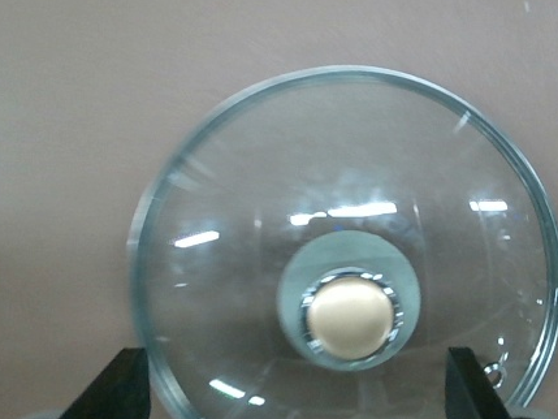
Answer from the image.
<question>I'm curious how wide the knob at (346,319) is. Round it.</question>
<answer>4 centimeters</answer>
